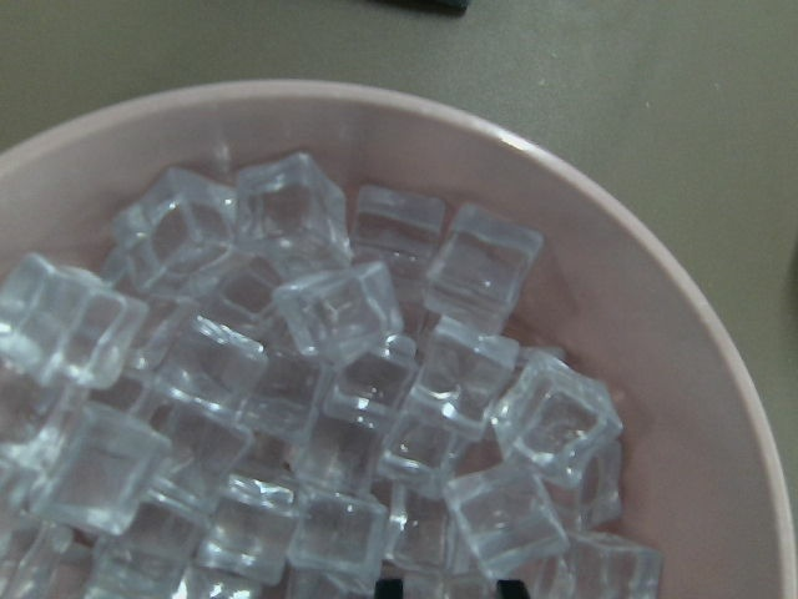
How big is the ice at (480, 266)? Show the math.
Real size ≈ 2.7 cm
Edge pixels: (458, 318), (501, 220)
Apparent size = √((501 - 458)² + (318 - 220)²) = 107 px
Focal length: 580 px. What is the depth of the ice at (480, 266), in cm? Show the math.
Depth = focal length · real size / apparent size = 580 · 2.7 / 107 = 14.6 cm
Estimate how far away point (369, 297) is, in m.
0.148
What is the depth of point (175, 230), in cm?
13.0
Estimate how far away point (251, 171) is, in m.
0.129
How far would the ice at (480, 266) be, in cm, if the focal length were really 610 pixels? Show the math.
Depth = focal length · real size / apparent size = 610 · 2.7 / 107 = 15.4 cm
